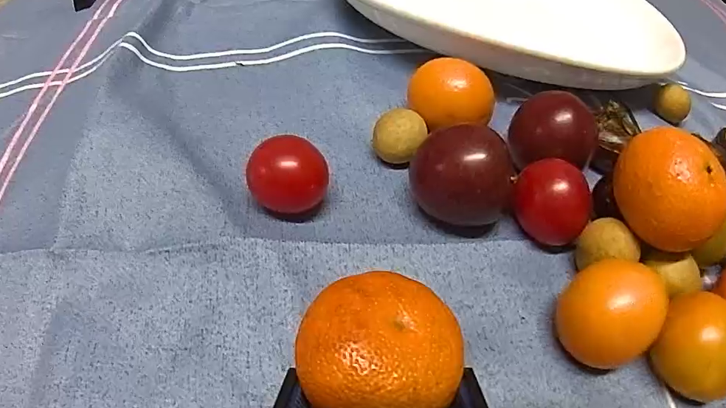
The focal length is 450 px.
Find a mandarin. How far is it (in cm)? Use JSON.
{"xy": [381, 354], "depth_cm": 9.7}
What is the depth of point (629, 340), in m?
0.121
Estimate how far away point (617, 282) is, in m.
0.124
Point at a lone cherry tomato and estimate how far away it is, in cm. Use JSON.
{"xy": [286, 173], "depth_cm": 15.1}
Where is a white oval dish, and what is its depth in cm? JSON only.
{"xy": [506, 4], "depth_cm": 28.8}
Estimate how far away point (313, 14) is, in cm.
26.0
